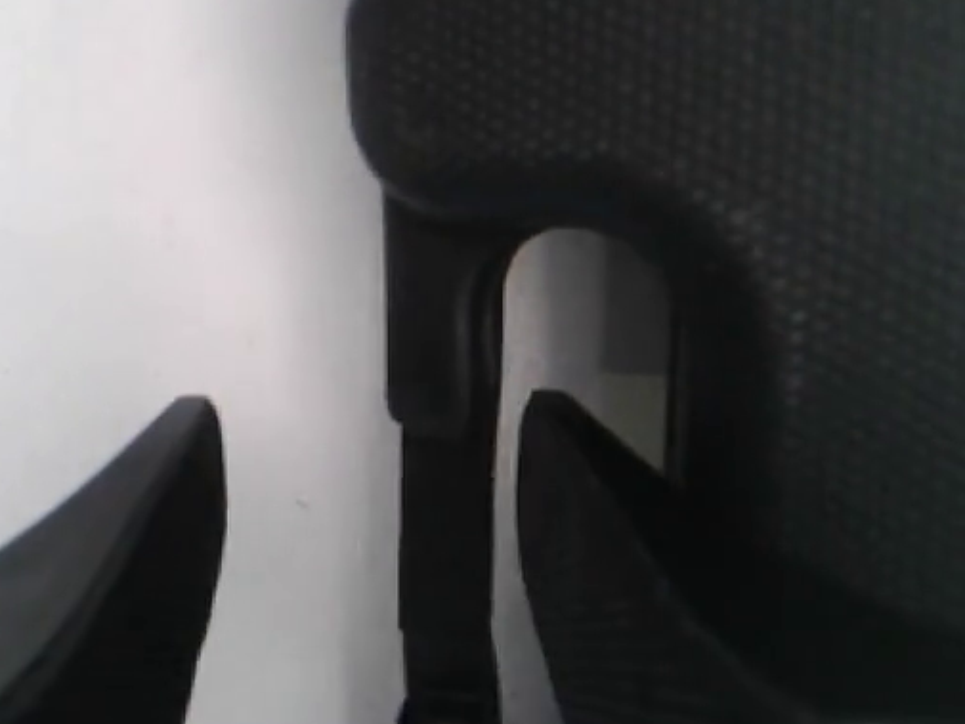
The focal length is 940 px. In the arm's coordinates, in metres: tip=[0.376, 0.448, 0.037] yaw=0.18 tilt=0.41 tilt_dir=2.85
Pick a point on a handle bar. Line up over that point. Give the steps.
Handle bar: pixel (442, 352)
Where the gripper would land: (455, 411)
Error right in the picture: about 0.008 m
Error up in the picture: about 0.023 m
Picture right, in the arm's axes = (cos(yaw), sin(yaw)) = (cos(0.18), sin(0.18)) = (0.984, 0.179)
Picture up, in the arm's axes = (-sin(yaw), cos(yaw)) = (-0.179, 0.984)
Move = error right * picture right + error up * picture up = 0.008 * (0.984, 0.179) + 0.023 * (-0.179, 0.984) = (0.004, 0.024) m
New position = tip + move = (0.376, 0.448) + (0.004, 0.024) = (0.380, 0.472) m
Length of the move = sqrt(0.004^2 + 0.024^2) = 0.024 m
Lined up before the move (within 0.02 m)? 0.024 >= 0.02, so no
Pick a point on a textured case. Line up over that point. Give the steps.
Textured case: pixel (662, 29)
Where the gripper would land: (455, 411)
Error right in the picture: about 0.031 m
Error up in the picture: about 0.059 m
Picture right, in the arm's axes = (cos(yaw), sin(yaw)) = (cos(0.18), sin(0.18)) = (0.984, 0.179)
Picture up, in the arm's axes = (-sin(yaw), cos(yaw)) = (-0.179, 0.984)
Move = error right * picture right + error up * picture up = 0.031 * (0.984, 0.179) + 0.059 * (-0.179, 0.984) = (0.020, 0.064) m
New position = tip + move = (0.376, 0.448) + (0.020, 0.064) = (0.396, 0.512) m
Length of the move = sqrt(0.020^2 + 0.064^2) = 0.067 m
Lined up before the move (within 0.02 m)? 0.067 >= 0.02, so no
